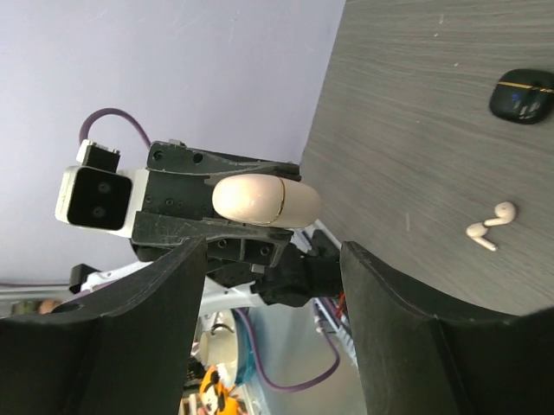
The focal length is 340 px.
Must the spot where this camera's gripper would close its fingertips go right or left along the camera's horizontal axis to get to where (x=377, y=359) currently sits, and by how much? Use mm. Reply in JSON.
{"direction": "right", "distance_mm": 31}

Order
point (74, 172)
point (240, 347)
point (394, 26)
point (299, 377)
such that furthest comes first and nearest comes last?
point (240, 347) → point (299, 377) → point (394, 26) → point (74, 172)

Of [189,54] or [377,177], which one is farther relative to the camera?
[189,54]

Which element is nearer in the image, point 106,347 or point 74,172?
point 106,347

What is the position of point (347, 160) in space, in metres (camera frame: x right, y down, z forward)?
(0.112, -0.076, 0.550)

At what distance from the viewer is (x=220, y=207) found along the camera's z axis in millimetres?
162

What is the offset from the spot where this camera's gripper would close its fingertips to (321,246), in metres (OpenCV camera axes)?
(0.077, 0.051, 0.437)

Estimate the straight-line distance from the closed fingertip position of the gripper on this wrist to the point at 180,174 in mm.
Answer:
121

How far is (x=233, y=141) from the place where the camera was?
69.8 centimetres

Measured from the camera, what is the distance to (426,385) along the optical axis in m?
0.065

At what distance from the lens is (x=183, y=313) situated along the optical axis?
0.368ft

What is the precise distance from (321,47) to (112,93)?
40.1 cm

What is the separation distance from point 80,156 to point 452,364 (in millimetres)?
267

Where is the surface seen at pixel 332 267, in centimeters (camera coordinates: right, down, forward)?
(8.2, 9.1, 50.9)

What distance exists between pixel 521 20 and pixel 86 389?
417 mm

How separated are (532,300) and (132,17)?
64.9 centimetres

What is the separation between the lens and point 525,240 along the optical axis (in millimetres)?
296

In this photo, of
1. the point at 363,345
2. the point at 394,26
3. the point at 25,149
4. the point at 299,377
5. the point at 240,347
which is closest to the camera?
the point at 363,345

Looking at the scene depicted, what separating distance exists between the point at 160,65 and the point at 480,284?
0.579 metres

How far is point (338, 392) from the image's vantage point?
0.528 metres

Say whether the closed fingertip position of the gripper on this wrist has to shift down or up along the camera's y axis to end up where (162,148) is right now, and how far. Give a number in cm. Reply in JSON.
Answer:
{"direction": "up", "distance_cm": 5.8}

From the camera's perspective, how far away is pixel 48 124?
22.35 inches

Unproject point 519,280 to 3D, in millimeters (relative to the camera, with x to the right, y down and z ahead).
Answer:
(214, 65, 298)

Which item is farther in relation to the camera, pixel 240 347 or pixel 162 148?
pixel 240 347

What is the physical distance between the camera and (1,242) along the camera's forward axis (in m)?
0.630

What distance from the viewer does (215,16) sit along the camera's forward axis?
58.2 centimetres

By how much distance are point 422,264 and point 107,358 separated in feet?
1.286
